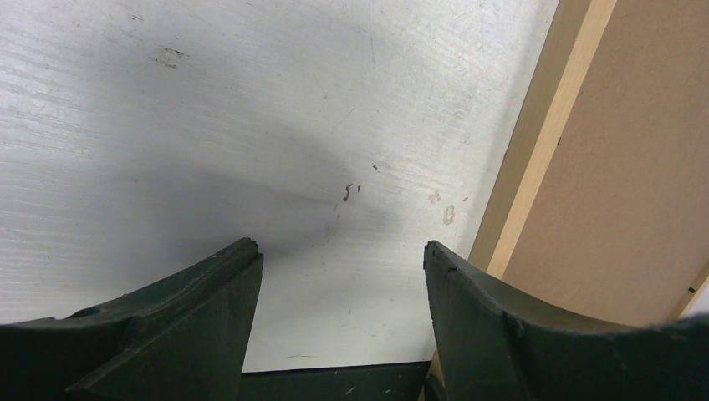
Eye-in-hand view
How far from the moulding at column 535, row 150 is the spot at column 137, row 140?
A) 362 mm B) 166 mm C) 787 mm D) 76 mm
B)
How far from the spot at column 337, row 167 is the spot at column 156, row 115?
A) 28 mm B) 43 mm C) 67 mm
C)
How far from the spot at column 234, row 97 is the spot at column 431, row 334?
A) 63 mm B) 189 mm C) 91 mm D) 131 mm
B)
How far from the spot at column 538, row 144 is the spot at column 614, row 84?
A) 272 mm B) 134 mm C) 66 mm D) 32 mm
C)
